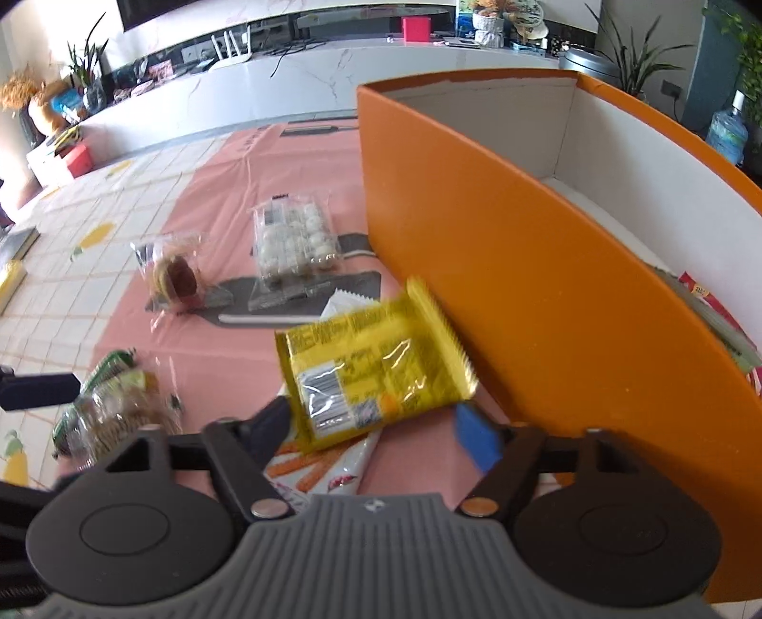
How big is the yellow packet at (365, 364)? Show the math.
True span ≈ 8.4 cm
Edges: (288, 391), (453, 334)
Span in pixels = √((453 - 288)² + (391 - 334)²) = 175 px
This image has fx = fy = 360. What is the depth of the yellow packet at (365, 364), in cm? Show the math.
Depth = focal length × true span / span in pixels = 360 × 8.4 / 175 = 17.3 cm
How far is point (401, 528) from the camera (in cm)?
4.8
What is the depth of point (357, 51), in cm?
117.4
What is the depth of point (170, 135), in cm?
141.5
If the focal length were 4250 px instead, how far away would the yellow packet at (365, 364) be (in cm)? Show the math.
Depth = focal length × true span / span in pixels = 4250 × 8.4 / 175 = 204.0 cm
